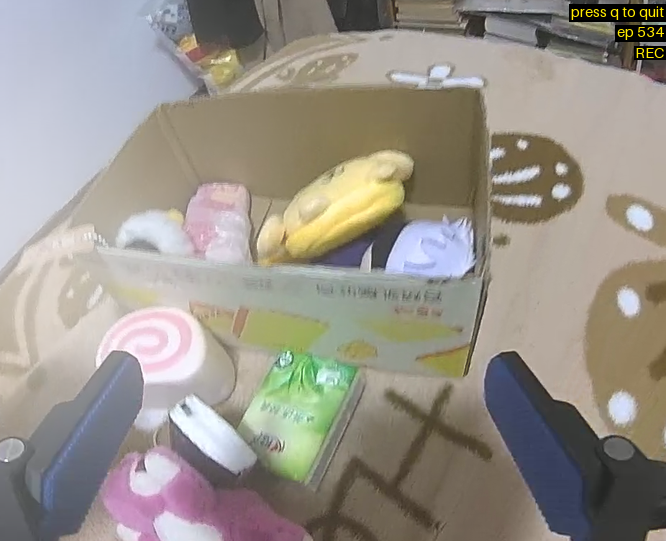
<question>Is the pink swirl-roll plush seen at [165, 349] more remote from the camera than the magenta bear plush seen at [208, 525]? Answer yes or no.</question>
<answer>Yes.</answer>
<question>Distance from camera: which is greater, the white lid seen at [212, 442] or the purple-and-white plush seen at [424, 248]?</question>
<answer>The purple-and-white plush.</answer>
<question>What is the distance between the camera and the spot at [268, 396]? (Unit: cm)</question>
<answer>About 24.7 centimetres.</answer>
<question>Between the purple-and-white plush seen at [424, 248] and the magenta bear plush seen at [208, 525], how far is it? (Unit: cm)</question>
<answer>About 18.9 centimetres.</answer>
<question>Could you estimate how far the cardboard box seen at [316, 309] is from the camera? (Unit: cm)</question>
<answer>About 22.0 centimetres.</answer>
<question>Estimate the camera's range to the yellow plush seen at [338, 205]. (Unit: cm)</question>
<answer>About 26.7 centimetres.</answer>
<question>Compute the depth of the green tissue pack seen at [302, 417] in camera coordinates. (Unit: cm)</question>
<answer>About 23.2 centimetres.</answer>
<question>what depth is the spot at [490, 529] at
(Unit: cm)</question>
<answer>About 19.8 centimetres.</answer>
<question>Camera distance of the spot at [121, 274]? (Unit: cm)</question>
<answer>About 24.4 centimetres.</answer>
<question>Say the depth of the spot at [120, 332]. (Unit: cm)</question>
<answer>About 25.9 centimetres.</answer>
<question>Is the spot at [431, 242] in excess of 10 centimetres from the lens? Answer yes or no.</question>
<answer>Yes.</answer>
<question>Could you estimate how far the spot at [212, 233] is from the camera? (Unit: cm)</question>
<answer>About 31.7 centimetres.</answer>
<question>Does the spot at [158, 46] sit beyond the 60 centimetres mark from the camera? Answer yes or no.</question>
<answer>Yes.</answer>
